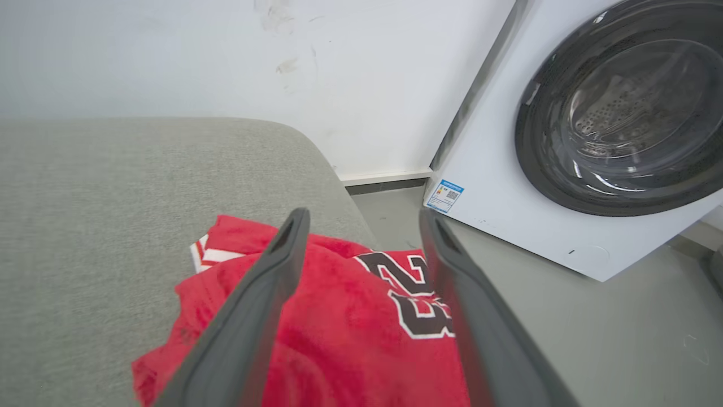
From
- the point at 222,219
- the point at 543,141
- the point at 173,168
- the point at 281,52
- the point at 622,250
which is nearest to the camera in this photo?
the point at 222,219

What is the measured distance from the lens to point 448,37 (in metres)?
0.592

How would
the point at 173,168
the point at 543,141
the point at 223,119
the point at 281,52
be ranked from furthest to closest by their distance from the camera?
the point at 543,141, the point at 281,52, the point at 223,119, the point at 173,168

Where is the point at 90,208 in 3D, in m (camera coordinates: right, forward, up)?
(-0.213, 0.210, -0.007)

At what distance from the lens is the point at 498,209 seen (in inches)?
30.43

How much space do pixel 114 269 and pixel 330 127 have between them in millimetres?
515

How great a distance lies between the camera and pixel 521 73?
22.00 inches

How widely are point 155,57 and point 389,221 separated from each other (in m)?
0.617

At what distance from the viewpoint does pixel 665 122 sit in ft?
1.691

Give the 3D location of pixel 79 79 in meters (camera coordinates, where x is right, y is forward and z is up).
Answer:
(-0.425, 0.397, 0.183)

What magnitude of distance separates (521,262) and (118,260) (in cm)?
93.9

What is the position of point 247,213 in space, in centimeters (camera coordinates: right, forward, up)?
(-10.4, 25.5, -1.2)

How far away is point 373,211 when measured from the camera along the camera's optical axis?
0.804 meters

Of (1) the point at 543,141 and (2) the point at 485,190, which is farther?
(2) the point at 485,190

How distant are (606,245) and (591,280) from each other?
0.194m

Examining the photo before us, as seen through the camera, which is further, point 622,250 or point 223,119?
point 622,250

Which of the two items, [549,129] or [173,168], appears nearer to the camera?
[173,168]

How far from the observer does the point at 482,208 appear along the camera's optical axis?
31.20 inches

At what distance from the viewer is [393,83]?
62.3cm

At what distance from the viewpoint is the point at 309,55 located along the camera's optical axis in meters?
0.514

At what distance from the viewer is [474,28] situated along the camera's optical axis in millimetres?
601

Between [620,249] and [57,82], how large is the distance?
1.244 meters
